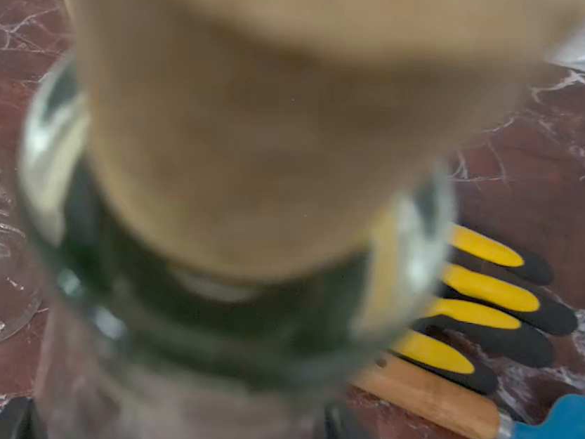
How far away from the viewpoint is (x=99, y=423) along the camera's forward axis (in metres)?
0.077

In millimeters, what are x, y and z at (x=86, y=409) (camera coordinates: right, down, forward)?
(-35, 30, 78)

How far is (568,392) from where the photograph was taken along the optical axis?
0.341 metres

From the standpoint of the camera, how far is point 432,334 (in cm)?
31.7

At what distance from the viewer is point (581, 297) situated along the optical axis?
1.223 ft

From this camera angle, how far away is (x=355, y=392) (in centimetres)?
30.2

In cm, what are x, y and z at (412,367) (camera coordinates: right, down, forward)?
(6.0, 7.3, 29.7)

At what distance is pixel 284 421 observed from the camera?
0.073 metres

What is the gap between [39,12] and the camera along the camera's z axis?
352mm

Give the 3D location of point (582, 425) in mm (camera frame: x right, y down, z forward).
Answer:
(149, 100, 324)

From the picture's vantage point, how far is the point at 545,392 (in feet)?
1.105

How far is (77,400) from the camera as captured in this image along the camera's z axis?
0.079 m

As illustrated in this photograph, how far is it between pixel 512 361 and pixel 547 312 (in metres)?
0.040
